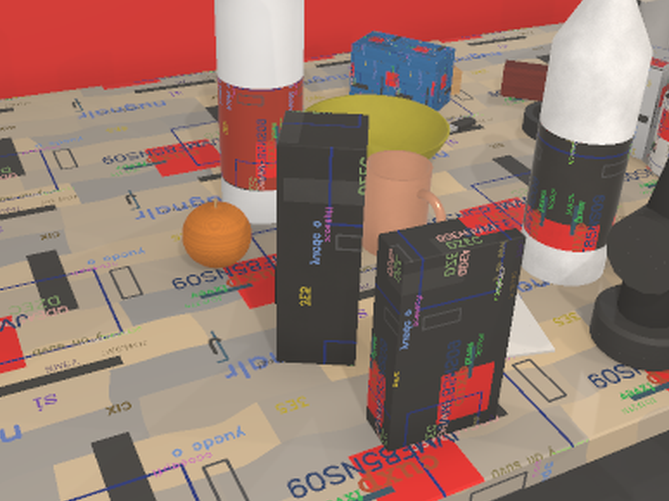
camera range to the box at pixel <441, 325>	62.4 cm
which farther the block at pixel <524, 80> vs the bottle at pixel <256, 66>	The block
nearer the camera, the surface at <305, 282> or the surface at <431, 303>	The surface at <431, 303>
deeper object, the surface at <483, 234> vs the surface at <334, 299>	The surface at <334, 299>
